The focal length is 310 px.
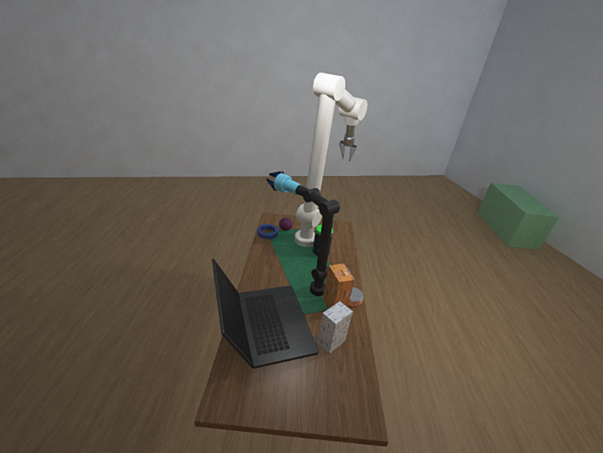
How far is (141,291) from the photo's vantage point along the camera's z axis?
2.199 meters

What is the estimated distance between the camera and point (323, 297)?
4.239 feet

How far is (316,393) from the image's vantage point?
0.957 metres

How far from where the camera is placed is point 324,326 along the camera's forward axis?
104.9cm

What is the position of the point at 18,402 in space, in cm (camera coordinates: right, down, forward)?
(-137.6, 85.5, 151.8)

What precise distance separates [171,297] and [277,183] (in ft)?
4.425

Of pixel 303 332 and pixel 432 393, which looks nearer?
pixel 303 332

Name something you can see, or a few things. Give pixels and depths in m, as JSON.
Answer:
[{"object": "box", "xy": [338, 285], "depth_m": 1.149}, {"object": "laptop", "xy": [262, 322], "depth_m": 1.146}]

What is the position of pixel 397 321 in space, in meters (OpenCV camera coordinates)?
(0.681, 0.670, 2.213)

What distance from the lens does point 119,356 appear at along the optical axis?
177.2cm

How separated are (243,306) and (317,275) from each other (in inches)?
12.39

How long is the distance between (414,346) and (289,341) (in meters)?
1.292

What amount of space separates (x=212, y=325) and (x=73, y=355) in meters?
0.756

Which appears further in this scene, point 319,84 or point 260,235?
point 260,235

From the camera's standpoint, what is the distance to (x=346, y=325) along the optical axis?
1071 mm

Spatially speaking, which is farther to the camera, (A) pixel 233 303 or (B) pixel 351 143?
(B) pixel 351 143

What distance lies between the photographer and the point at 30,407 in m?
1.506

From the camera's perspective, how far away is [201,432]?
149.1 centimetres
